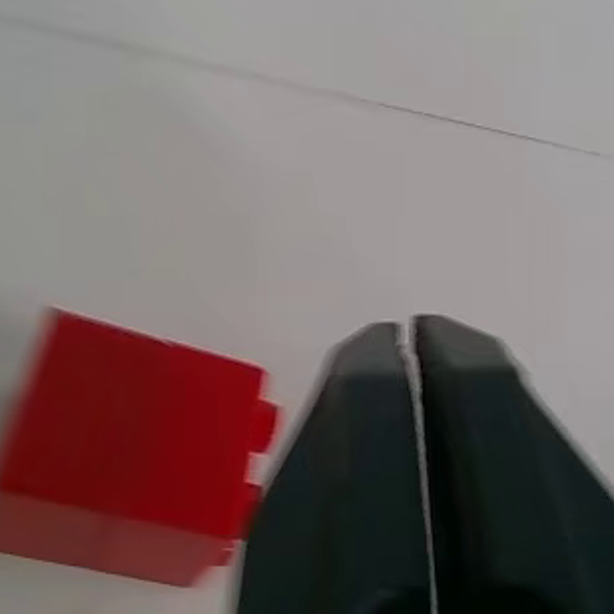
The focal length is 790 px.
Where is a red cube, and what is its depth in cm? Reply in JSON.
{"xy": [130, 449], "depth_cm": 12.3}
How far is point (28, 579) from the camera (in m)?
0.14
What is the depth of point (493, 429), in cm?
7.0
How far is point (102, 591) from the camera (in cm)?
14.0
